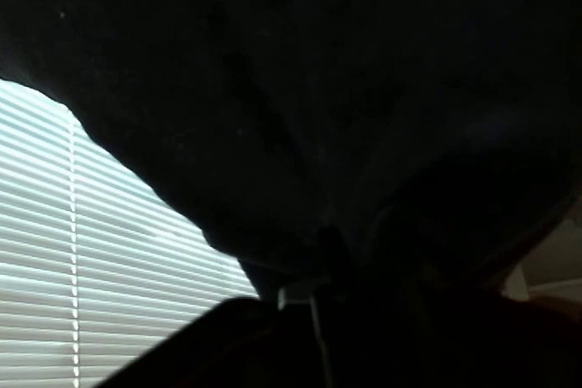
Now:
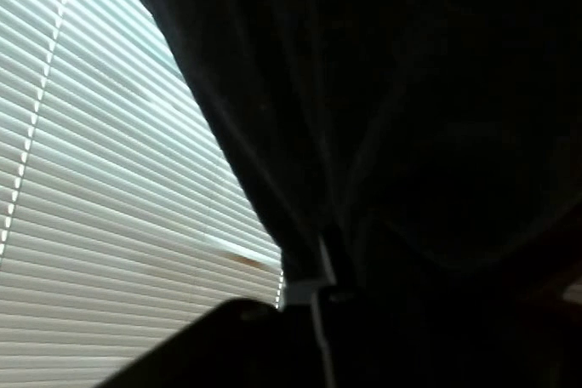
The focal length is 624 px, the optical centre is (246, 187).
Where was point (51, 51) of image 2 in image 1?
[73, 221]
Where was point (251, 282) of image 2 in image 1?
hidden
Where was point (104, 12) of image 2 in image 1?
[104, 177]
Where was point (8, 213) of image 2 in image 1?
[76, 363]
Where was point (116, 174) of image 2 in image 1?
[147, 305]
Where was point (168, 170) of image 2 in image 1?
[186, 289]
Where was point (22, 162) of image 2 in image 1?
[76, 318]
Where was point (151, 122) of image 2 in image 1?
[162, 254]
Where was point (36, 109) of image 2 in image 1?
[75, 272]
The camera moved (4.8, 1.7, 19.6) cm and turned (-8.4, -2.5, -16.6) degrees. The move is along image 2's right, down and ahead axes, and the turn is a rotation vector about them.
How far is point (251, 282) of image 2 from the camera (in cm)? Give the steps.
Match in image 1: hidden, so can't triangulate
Depth ~ 157.0 cm
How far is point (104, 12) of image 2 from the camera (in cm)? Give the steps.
Match in image 1: (104, 177)
Lens distortion: small
With the camera's turn undone = (104, 177) rotated by (8.4, 2.5, 16.6) degrees = (152, 49)
Parallax in x = 152 - 104 = 48 px
Pixels from centre = 152 - 246 = -94 px
Depth = (focal length * move right - pixels from centre * move ahead) / parallax = (624 * 4.8 - (-94) * 19.6) / 48 = (2995.2 - (-1842.4)) / 48 = 4837.6 / 48 = 100.8 cm
